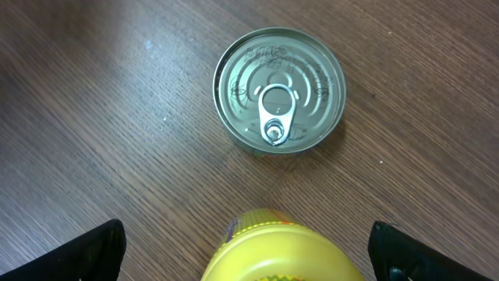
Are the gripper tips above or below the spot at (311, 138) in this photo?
below
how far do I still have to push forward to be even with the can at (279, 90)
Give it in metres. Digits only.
0.072
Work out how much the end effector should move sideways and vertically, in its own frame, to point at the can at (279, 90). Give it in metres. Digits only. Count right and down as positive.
+0.018, -0.037
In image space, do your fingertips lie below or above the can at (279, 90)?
below
